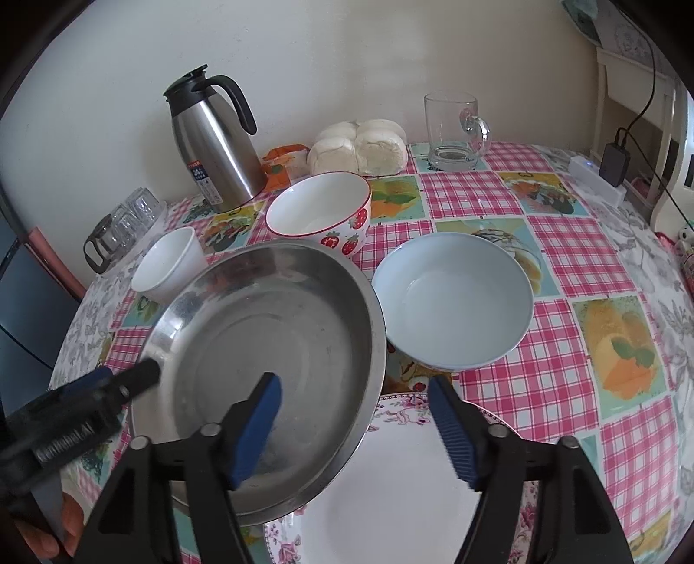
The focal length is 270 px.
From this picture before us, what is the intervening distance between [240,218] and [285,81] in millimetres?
296

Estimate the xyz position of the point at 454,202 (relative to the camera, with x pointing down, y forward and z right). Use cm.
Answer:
(-12.9, 29.8, 12.9)

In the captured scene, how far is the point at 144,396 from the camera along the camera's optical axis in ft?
0.570

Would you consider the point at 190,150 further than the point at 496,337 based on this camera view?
Yes

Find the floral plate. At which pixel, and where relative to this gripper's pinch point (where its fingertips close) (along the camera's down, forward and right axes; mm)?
(412, 486), offset (84, 16, 40)

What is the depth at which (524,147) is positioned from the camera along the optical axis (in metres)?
0.360

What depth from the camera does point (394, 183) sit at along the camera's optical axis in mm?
348

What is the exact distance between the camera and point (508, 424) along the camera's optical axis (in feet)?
0.511

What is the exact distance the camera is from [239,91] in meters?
0.277

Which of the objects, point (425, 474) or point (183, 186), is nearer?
point (425, 474)

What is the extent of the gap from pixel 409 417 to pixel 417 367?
4.6cm

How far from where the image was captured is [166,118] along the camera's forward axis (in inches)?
15.44

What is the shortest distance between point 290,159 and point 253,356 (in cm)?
34.6

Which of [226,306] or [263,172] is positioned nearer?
[226,306]

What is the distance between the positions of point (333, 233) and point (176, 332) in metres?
0.185

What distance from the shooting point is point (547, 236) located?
24.0 cm

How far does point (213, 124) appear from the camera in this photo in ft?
1.033

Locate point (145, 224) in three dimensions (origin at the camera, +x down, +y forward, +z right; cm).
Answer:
(-20.1, 49.0, -50.8)
